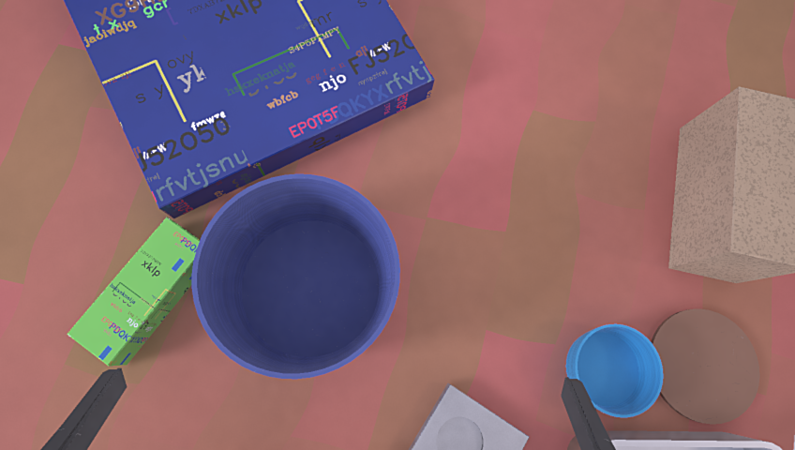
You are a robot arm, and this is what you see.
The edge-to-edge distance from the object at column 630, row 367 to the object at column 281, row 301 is 0.140 m.
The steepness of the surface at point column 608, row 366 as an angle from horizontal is 0 degrees.
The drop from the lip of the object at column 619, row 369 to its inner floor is 0.024 m.
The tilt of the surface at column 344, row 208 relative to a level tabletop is 84 degrees.
